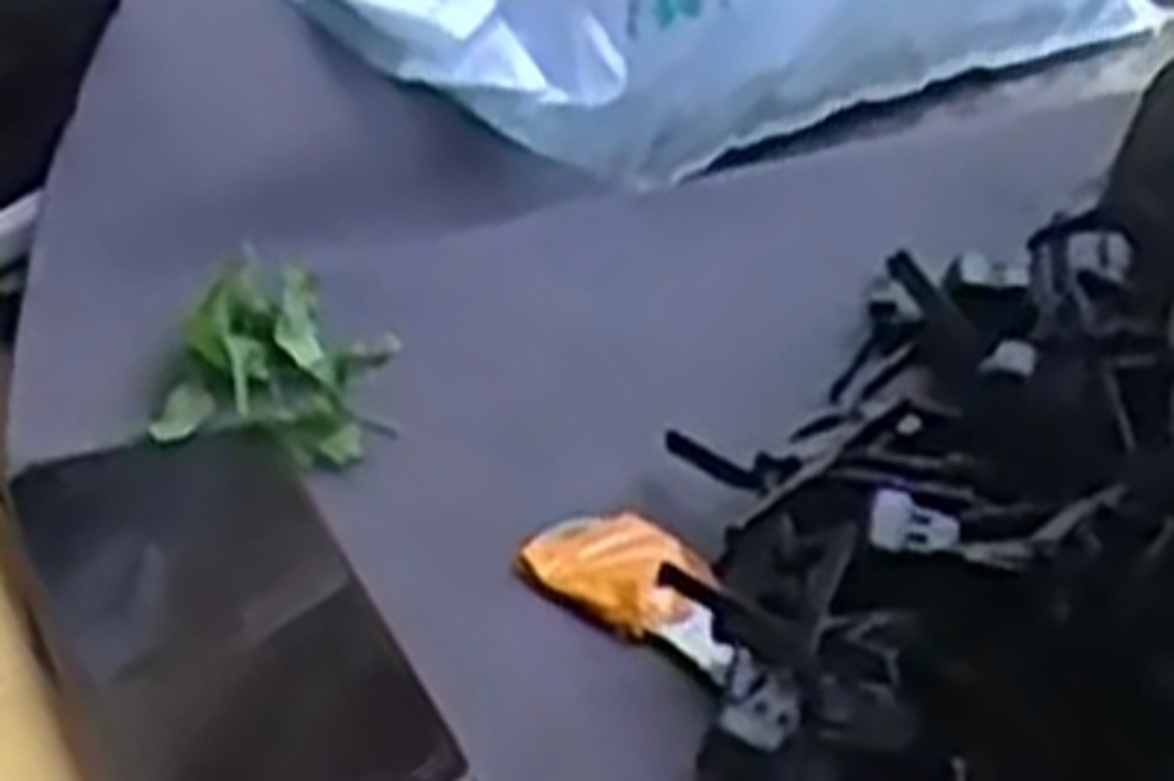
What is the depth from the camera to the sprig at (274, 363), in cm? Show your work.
Edges: (170, 372), (380, 422)
Real span across the line of sight ≈ 6.1 cm
Span in pixels = √((380 − 170)² + (422 − 372)²) = 216 px
Focal length ≈ 2330 px
Distance = focal length × real span ÷ span in pixels = 2330 × 6.1 ÷ 216 = 65.8 cm
